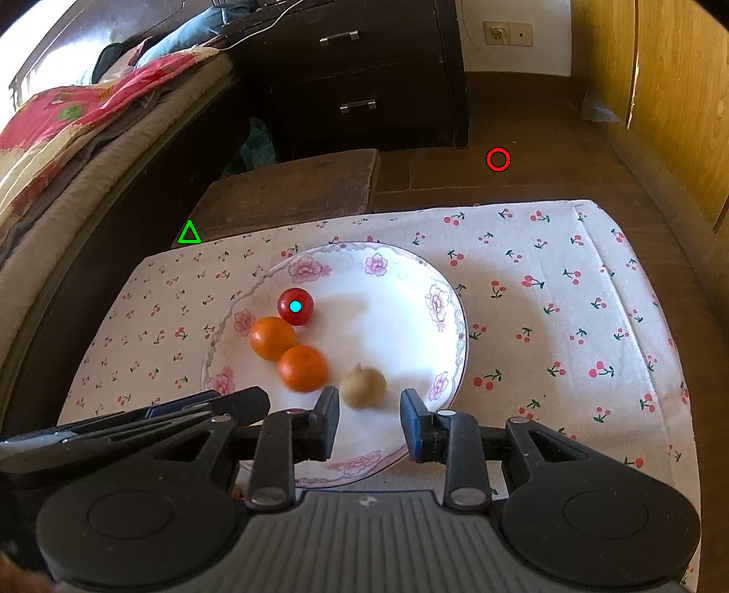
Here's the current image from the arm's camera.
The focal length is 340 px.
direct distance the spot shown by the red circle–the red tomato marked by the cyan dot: 768 millimetres
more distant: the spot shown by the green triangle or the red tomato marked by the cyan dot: The spot shown by the green triangle
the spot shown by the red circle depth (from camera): 770 millimetres
